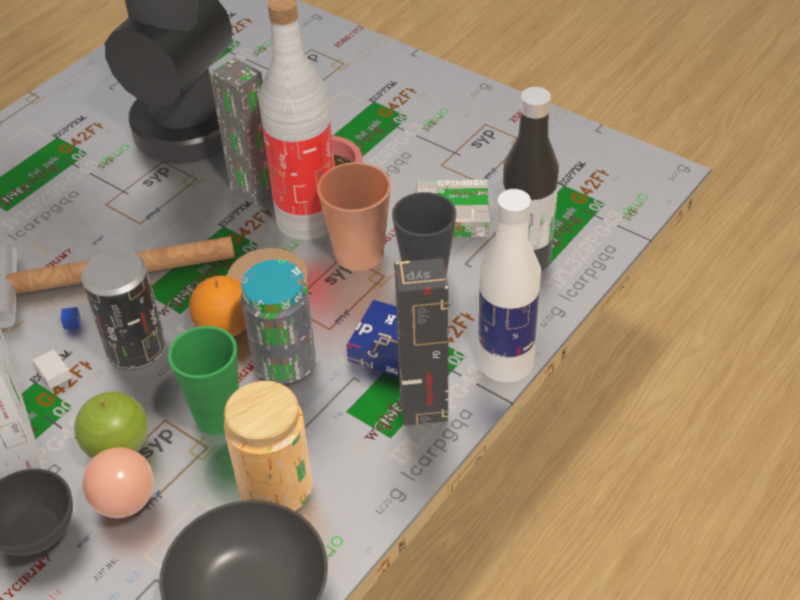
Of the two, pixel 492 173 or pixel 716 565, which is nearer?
pixel 492 173

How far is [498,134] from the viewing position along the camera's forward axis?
152.4 centimetres

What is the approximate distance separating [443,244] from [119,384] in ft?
1.245

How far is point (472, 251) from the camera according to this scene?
137.8cm

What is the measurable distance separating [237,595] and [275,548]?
5.6cm

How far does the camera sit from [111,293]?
118.3cm

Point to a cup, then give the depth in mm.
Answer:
(424, 220), 1335 mm

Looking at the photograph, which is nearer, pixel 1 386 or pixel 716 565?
pixel 1 386

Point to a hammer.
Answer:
(73, 270)

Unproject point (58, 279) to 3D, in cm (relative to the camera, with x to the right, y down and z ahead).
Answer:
(-38.9, -2.3, 134.1)

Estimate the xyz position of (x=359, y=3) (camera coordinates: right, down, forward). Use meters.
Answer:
(-0.111, -0.814, 3.230)

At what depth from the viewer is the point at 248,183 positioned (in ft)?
4.680

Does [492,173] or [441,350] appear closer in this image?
[441,350]

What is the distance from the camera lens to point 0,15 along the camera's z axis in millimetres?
3244

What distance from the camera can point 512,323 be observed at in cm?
117.5

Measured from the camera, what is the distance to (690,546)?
2.042 m

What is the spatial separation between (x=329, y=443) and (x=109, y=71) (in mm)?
728

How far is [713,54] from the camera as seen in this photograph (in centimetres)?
302.0

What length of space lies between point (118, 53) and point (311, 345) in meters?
0.461
